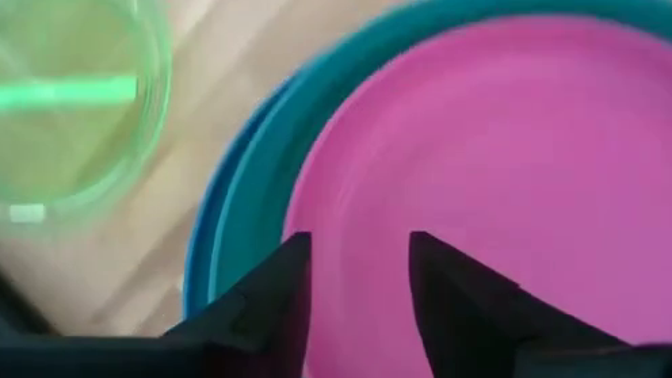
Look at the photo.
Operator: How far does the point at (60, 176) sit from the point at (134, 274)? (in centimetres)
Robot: 6.4 centimetres
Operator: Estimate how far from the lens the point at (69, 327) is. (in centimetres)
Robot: 21.4 centimetres
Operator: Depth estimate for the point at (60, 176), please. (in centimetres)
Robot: 21.8 centimetres
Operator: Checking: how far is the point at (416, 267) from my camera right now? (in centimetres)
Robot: 9.9 centimetres
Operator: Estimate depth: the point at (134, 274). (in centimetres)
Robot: 21.3 centimetres
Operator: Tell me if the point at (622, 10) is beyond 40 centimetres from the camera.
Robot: no
